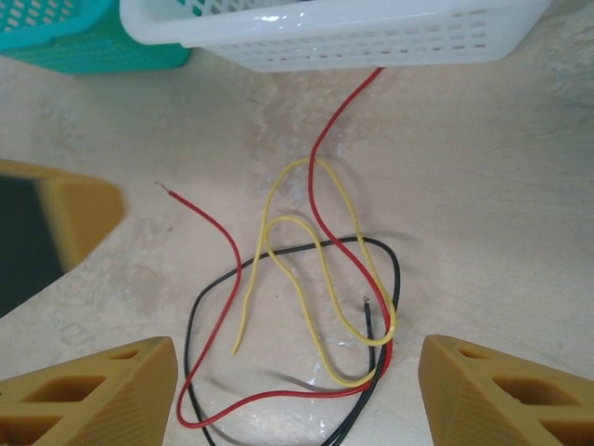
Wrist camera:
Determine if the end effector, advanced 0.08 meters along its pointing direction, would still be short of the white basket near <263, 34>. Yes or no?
yes
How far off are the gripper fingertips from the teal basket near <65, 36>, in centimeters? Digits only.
28.4
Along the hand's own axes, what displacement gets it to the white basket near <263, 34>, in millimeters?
left by 18; up by 74; forward by 134
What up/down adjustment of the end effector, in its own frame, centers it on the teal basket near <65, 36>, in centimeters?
up by 7.3
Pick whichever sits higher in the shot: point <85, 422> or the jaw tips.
the jaw tips
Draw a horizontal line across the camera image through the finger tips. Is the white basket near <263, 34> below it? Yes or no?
no
